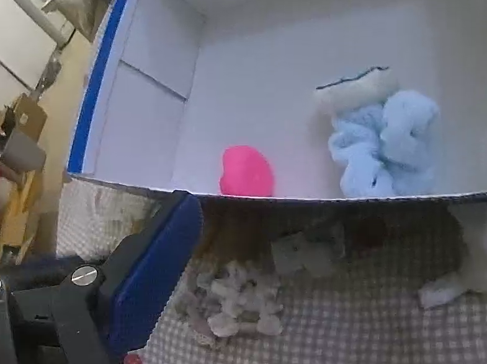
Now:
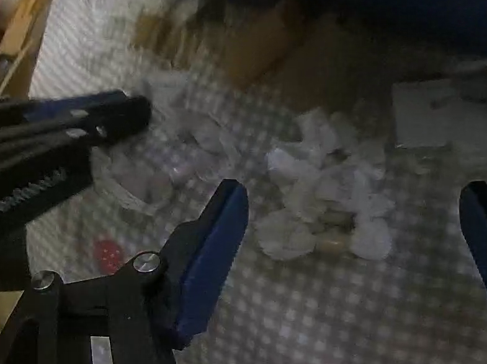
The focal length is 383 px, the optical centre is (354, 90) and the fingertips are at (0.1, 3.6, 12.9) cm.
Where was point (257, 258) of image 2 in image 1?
[212, 340]
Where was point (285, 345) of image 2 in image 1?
out of view
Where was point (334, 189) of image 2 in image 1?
[249, 301]
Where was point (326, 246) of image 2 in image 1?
[244, 328]
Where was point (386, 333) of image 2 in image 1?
out of view
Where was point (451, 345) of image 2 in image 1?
out of view
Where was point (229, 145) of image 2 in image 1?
[190, 284]
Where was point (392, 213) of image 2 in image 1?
[282, 311]
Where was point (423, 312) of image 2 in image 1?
[303, 357]
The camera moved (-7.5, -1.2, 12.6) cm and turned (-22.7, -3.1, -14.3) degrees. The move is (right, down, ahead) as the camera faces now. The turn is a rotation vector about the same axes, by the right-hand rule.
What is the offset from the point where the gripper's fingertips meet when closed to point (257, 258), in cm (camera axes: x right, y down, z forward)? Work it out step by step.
Same point in image 1: (212, 340)
Lens distortion: too large to triangulate
Depth ~ 13.9 cm
Right of the camera ~ -3.9 cm
Down from the camera ~ 6.7 cm
Offset = (right, down, depth) - fingertips = (-3.9, 6.7, 13.9) - (0.1, 3.6, 12.9) = (-4.0, 3.1, 1.0) cm
Between the fingers? no
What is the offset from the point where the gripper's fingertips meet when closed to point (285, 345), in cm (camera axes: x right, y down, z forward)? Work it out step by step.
Same point in image 1: out of view, so can't triangulate
Depth ~ 12.3 cm
Right of the camera ~ -2.7 cm
Down from the camera ~ 9.9 cm
Offset = (right, down, depth) - fingertips = (-2.7, 9.9, 12.3) - (0.1, 3.6, 12.9) = (-2.8, 6.3, -0.6) cm
Between the fingers? no
